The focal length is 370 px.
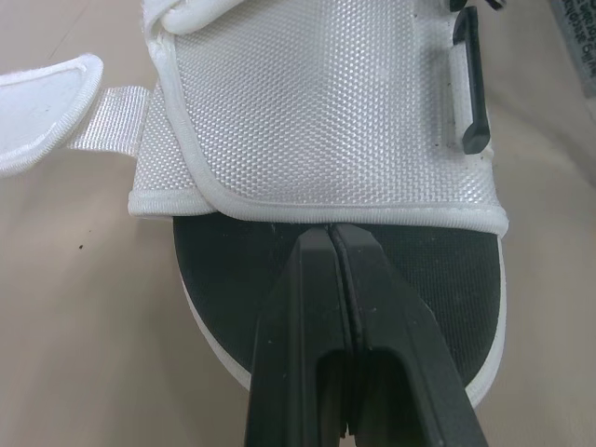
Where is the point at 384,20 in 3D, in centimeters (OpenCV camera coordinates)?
(2.5, -6.0, 10.7)

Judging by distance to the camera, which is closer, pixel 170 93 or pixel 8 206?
pixel 170 93

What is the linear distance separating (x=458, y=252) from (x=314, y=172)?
1.72 inches

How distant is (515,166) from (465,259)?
0.154ft

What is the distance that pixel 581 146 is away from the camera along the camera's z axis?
0.393 feet

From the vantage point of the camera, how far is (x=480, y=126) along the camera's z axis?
0.080 metres

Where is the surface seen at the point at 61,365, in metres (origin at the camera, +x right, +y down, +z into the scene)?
(-0.078, 0.047, 0.119)

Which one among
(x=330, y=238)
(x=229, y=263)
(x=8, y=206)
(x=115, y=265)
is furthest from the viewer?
(x=8, y=206)

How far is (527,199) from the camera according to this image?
113mm

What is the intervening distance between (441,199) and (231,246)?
5.9 centimetres

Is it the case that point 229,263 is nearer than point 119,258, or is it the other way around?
point 229,263

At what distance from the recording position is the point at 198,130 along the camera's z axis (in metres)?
0.113

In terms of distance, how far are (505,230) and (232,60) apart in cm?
9.2

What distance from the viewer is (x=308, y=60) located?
110 millimetres

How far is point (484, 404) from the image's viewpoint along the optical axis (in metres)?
0.086

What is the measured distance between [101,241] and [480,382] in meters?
0.140

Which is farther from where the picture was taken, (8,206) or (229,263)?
(8,206)

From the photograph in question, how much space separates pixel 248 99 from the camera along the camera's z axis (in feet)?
0.370

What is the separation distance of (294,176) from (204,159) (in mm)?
29

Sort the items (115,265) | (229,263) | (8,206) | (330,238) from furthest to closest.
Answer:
(8,206)
(115,265)
(229,263)
(330,238)

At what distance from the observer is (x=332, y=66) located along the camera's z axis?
0.352 feet

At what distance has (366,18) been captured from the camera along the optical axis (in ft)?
0.353

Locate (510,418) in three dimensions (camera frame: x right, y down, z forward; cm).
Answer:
(4.9, 4.6, 8.4)
